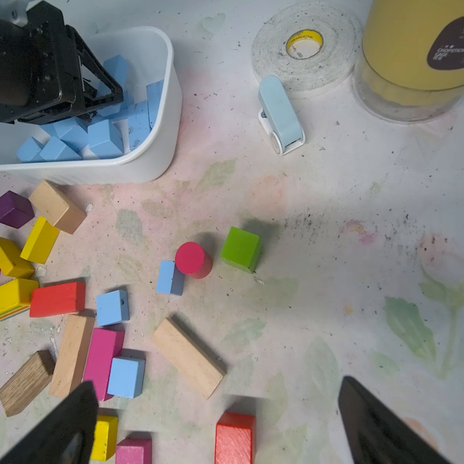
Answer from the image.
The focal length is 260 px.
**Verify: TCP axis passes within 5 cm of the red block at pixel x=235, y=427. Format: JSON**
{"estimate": false}

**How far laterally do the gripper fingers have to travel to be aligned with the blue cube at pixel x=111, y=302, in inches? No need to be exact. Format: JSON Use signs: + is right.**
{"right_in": -4}

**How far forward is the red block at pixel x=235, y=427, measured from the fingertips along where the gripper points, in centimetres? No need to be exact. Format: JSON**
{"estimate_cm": 6}

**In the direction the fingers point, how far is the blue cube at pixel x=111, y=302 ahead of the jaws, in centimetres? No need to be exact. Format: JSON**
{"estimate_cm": 15}

